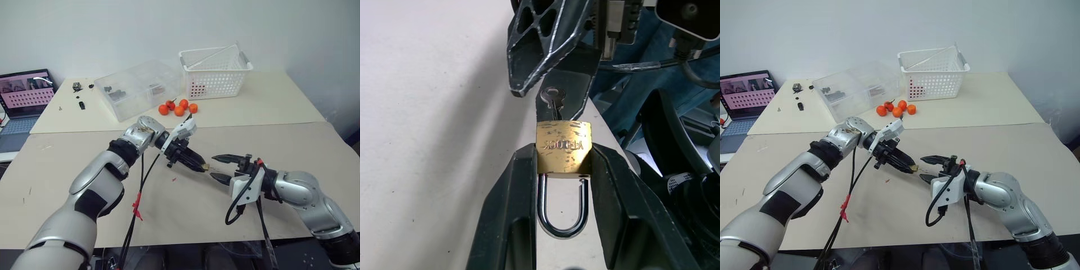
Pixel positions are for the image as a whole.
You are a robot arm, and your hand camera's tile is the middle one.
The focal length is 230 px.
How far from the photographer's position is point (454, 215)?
151 millimetres

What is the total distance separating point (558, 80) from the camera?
0.124 meters

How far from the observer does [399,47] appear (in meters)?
0.225

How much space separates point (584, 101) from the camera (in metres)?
0.116

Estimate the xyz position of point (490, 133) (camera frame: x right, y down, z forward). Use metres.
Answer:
(-0.043, -0.001, 0.202)

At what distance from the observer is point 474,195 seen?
16.3cm

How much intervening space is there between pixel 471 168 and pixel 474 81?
10.2 centimetres

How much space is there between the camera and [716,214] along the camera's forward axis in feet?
0.980

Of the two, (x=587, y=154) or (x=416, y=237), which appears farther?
(x=416, y=237)

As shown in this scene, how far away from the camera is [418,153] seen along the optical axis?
0.167m

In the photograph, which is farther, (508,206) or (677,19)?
(677,19)

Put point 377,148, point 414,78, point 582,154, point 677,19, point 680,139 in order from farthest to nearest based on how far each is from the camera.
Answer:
point 680,139 > point 414,78 > point 377,148 > point 677,19 > point 582,154

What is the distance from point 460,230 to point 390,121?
9.9 centimetres

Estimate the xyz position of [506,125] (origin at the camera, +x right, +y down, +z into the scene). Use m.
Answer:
(-0.031, -0.009, 0.214)

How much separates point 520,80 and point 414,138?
0.129 meters

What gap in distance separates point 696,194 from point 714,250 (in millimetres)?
74

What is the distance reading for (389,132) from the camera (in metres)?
0.169
